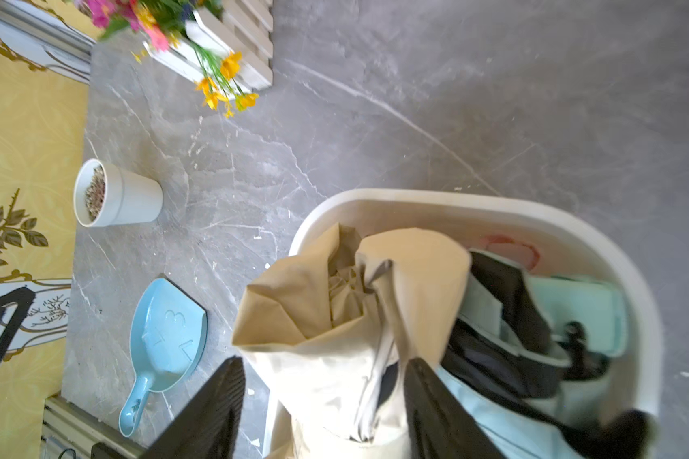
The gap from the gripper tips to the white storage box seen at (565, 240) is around 0.119 meters.
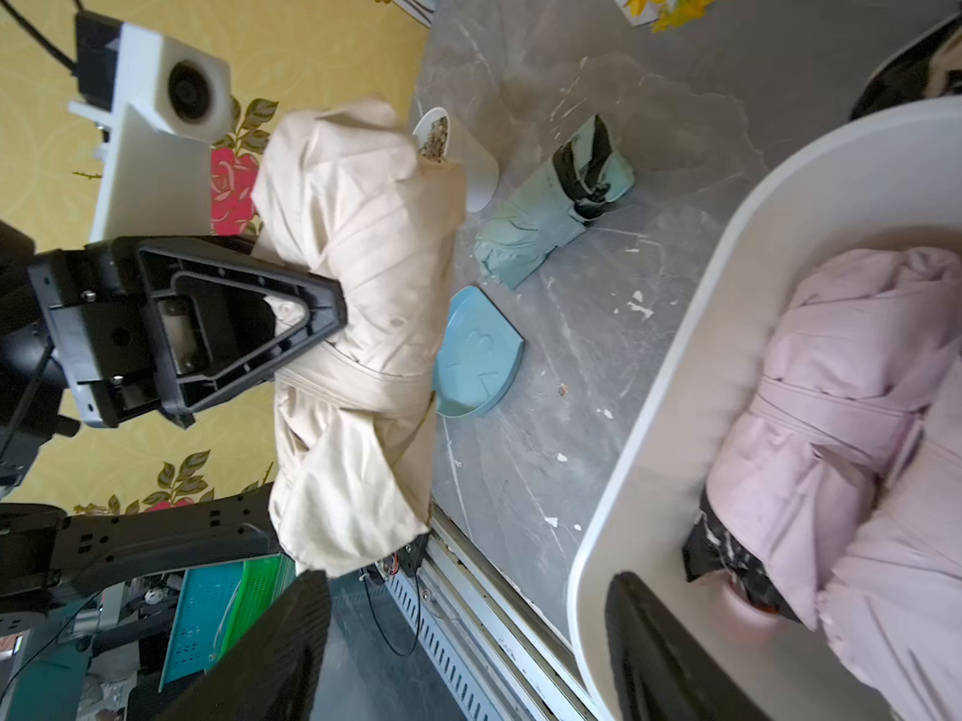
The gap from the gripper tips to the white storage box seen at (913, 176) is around 0.203 meters.
